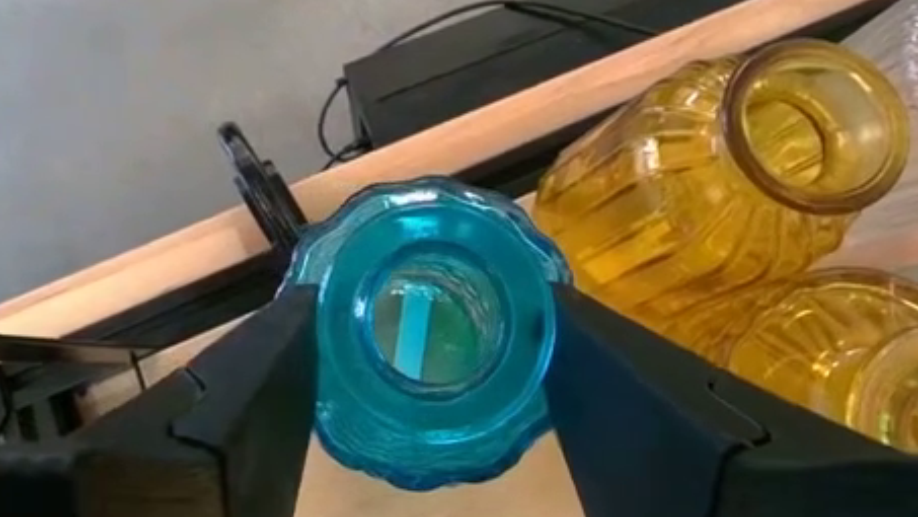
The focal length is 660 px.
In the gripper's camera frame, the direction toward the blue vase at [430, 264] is up.
